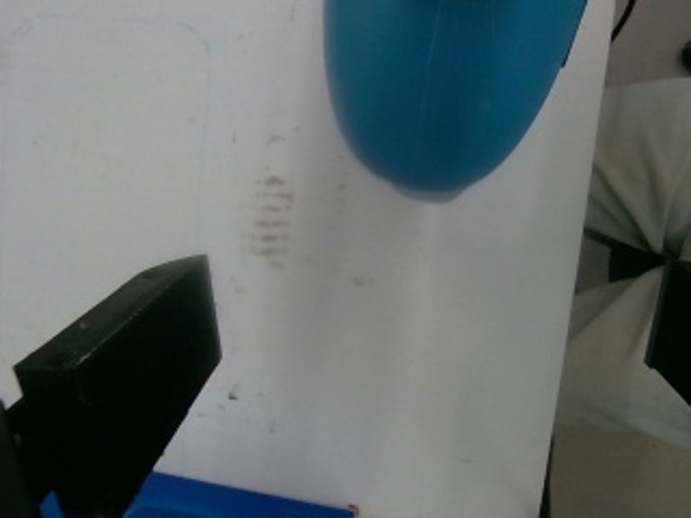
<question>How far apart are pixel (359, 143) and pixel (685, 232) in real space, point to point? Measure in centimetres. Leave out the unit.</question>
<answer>49</answer>
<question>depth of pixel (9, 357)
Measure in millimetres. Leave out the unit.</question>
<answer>435</answer>
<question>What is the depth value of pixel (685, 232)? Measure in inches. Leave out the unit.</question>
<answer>18</answer>
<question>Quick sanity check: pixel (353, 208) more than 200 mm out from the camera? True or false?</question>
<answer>true</answer>
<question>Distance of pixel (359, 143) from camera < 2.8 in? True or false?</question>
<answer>false</answer>
